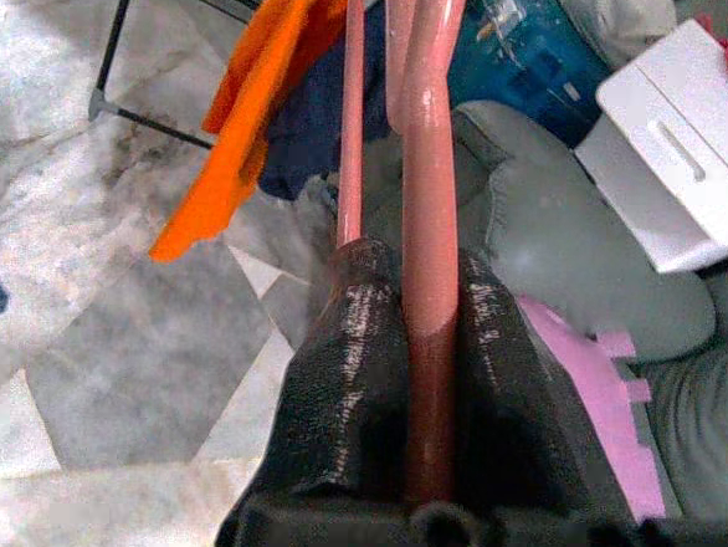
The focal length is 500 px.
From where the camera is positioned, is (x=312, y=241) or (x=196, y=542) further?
(x=312, y=241)

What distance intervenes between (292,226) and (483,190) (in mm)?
519

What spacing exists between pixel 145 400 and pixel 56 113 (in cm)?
64.2

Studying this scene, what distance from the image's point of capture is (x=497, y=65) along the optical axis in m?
0.98

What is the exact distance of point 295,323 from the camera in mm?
1075

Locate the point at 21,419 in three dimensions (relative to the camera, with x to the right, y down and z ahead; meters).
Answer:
(-0.499, 0.212, 0.736)

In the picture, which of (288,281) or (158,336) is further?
(288,281)

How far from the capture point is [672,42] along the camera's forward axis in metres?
0.85

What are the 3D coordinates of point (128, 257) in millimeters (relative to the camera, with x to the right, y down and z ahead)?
(-444, -30, 945)

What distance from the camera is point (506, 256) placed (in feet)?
2.55

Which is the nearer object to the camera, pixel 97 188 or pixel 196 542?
pixel 196 542

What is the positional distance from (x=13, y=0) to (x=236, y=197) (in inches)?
37.67

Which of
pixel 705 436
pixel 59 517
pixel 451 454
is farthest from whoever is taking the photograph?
pixel 705 436

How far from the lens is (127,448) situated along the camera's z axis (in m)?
0.79

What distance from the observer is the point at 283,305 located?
1084 mm

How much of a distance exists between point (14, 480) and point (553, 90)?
3.719ft

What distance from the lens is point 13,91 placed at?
3.299 feet

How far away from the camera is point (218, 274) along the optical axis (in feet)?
3.39

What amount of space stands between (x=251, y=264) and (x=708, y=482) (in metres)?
0.94

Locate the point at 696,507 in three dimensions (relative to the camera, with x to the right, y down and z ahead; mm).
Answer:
(560, 394, 845)

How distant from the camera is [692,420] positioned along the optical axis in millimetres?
896

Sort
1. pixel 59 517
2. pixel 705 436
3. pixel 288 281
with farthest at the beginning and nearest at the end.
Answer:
1. pixel 288 281
2. pixel 705 436
3. pixel 59 517

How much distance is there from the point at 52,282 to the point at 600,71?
3.700 ft
